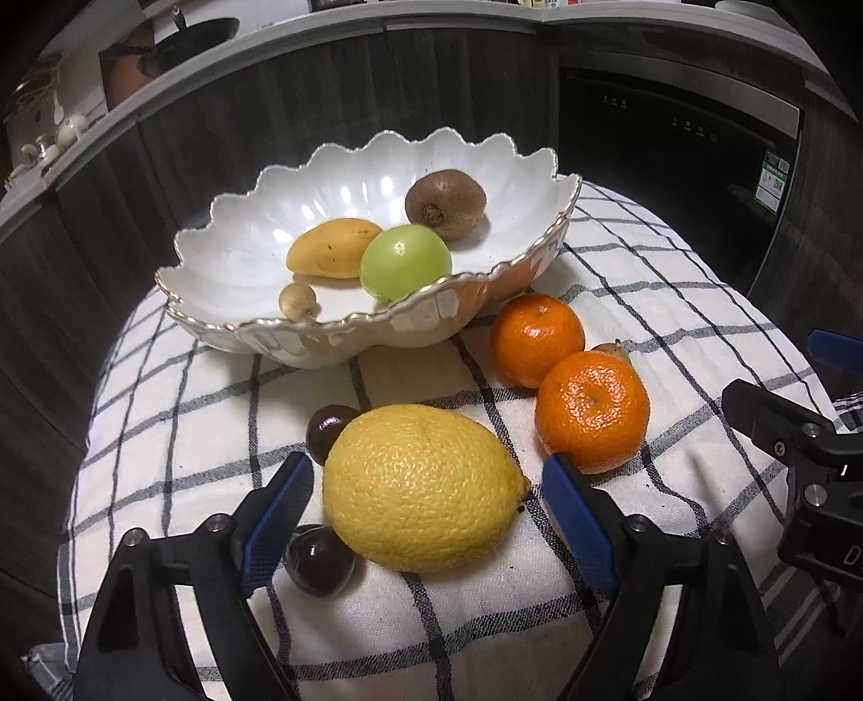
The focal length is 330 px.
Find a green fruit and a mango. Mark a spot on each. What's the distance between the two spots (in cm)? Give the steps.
Green fruit: pixel (405, 265), depth ≈ 15.2 cm
Mango: pixel (331, 248), depth ≈ 19.0 cm
Offset across the image ≈ 5.5 cm
Depth offset = 19.0 − 15.2 = 3.8 cm
Straight-line distance = √(offset across the image² + depth offset²) = √(5.5² + 3.8²) = 6.7 cm
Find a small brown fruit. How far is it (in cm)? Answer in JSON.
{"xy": [296, 300], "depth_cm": 18.5}
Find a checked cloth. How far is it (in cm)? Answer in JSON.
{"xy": [431, 619], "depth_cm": 9.3}
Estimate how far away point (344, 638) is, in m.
0.09
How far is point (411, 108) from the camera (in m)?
0.58
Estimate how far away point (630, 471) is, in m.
0.12
